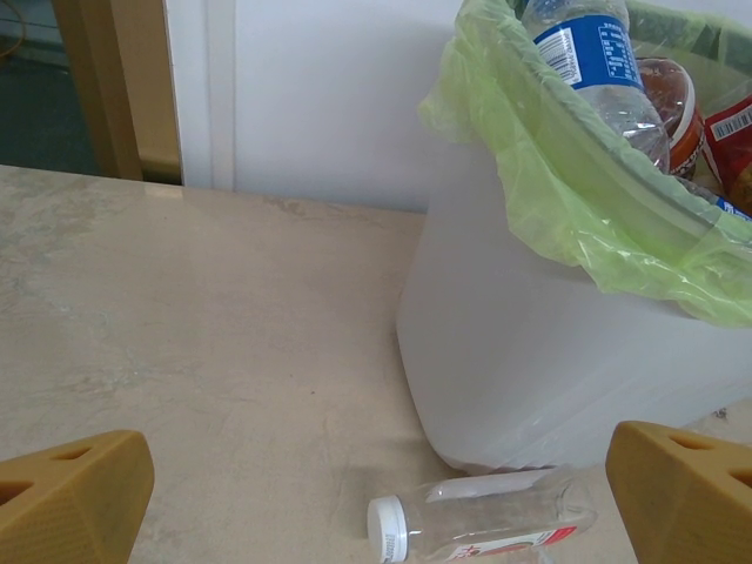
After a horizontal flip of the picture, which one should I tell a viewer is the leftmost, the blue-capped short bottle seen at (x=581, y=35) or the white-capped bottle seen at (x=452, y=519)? the blue-capped short bottle
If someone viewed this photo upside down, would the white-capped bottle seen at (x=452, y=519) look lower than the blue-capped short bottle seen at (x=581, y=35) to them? no
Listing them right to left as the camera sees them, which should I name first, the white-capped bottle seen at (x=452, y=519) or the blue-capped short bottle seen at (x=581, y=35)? the blue-capped short bottle
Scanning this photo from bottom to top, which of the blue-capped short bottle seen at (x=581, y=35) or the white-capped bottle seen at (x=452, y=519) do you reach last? the blue-capped short bottle
